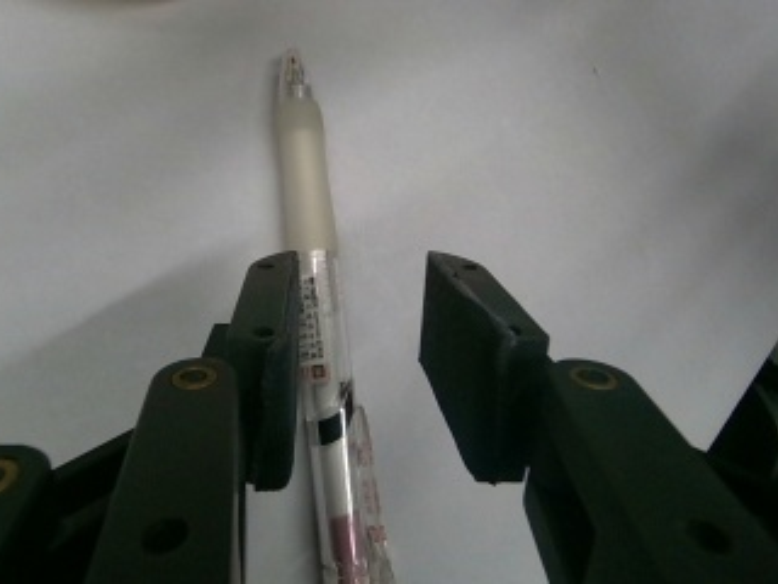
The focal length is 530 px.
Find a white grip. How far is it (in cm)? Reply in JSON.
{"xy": [297, 115], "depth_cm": 12.8}
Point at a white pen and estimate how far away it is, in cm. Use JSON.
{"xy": [353, 536], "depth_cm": 11.5}
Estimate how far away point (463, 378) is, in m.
0.086
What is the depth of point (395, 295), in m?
0.137
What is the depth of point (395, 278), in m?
0.138
